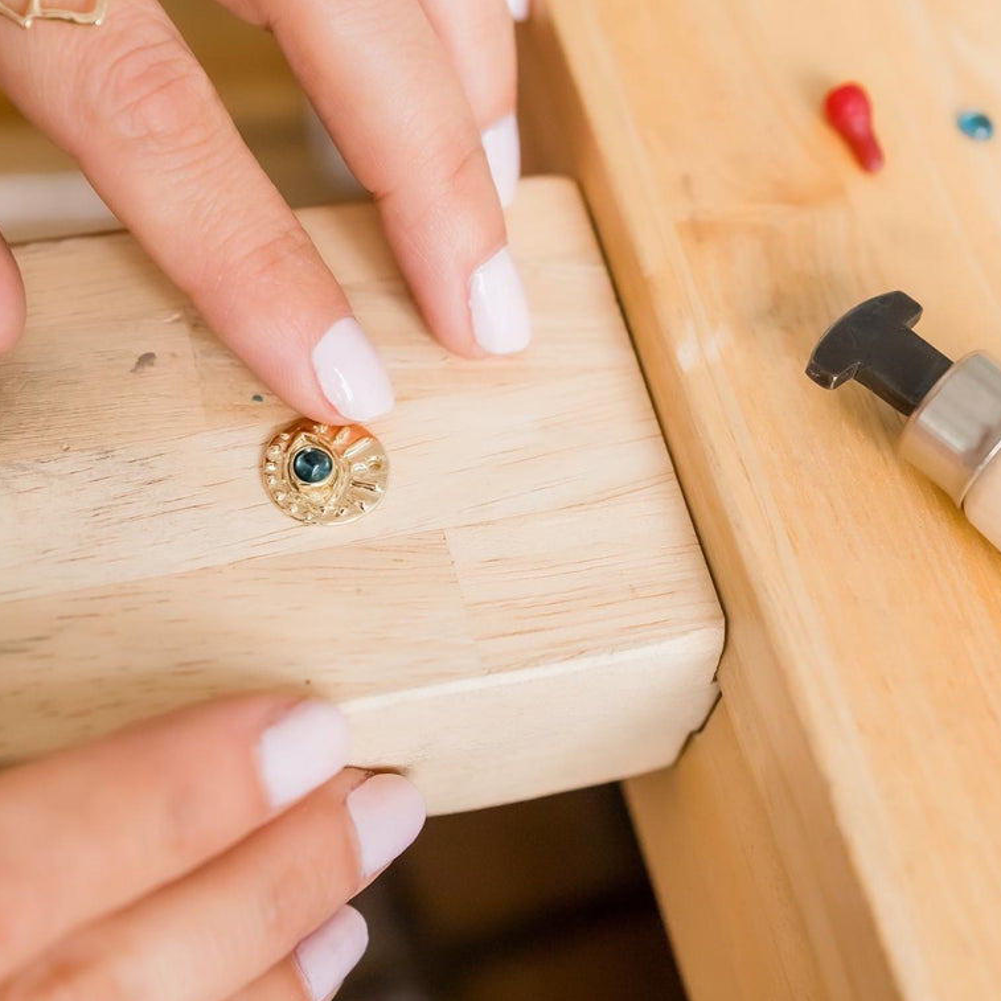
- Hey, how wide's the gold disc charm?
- 13 millimetres
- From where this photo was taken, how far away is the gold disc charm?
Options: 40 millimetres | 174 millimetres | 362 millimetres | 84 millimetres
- 174 millimetres
